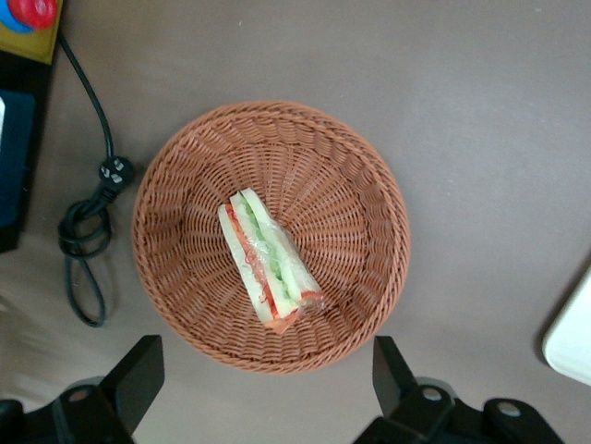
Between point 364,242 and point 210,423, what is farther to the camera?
point 210,423

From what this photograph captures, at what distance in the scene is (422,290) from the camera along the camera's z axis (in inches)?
16.70

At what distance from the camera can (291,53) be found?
1.252ft

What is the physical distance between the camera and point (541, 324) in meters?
0.420

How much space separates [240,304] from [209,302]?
0.127 ft

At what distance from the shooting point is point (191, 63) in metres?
0.392

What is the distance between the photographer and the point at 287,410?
18.71 inches

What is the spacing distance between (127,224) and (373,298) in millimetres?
306

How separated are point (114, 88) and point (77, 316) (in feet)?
0.976

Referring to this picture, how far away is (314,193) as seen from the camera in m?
0.394

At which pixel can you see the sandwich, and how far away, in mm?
(268, 258), 335 mm

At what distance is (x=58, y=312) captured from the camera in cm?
47.4

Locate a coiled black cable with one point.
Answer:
(88,240)

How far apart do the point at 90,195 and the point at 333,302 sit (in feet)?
1.059

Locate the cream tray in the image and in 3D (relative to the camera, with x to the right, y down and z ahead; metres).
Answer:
[572,333], at (0.320, 0.124, 0.414)

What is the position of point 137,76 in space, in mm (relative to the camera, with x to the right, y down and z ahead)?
(-181, -169, 400)

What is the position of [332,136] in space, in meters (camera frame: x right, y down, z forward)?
(0.033, -0.085, 0.338)

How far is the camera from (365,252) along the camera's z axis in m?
0.408

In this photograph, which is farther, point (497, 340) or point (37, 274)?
point (37, 274)

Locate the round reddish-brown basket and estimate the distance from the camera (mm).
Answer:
(355,180), 382 mm

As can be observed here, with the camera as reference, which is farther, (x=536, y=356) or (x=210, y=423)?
(x=210, y=423)
